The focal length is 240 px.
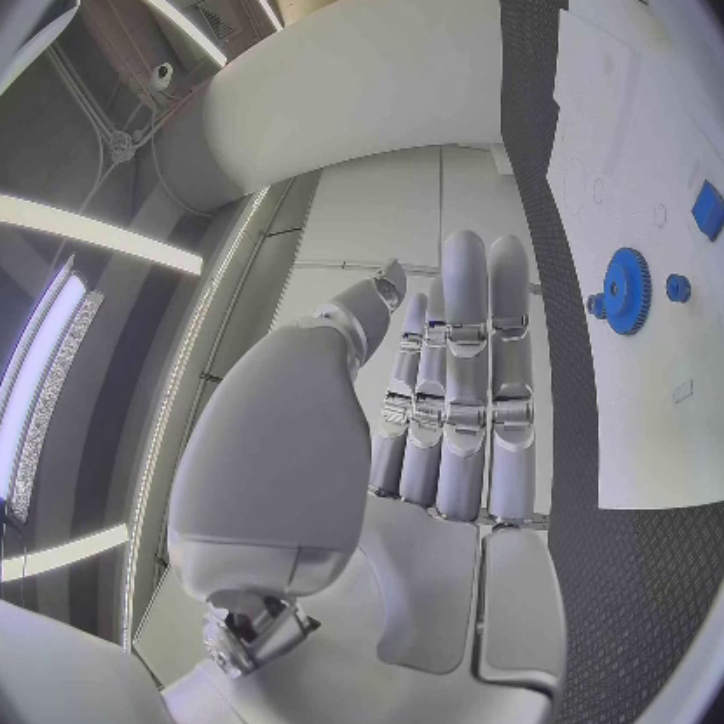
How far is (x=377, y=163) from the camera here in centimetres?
148.4

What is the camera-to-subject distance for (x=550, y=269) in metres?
0.32

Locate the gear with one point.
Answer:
[625, 288]

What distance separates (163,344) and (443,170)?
82.39 inches

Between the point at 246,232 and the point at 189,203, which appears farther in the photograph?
the point at 246,232

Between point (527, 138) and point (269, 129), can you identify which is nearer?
point (527, 138)

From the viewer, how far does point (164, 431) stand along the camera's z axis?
1.22m

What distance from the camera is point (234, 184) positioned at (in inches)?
58.29

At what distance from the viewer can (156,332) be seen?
1.30 m

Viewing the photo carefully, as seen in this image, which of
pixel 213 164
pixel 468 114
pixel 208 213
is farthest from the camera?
pixel 208 213

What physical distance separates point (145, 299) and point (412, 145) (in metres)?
1.99

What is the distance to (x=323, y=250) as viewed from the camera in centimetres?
134.5

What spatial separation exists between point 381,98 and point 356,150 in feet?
1.17

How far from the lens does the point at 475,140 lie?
1160 mm

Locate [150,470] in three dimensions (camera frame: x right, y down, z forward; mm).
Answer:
(-1324, 551, 1075)

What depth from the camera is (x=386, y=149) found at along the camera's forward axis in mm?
1319

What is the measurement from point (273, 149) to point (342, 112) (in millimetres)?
519

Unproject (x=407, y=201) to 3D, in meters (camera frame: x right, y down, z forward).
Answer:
(0.283, -0.791, 1.321)
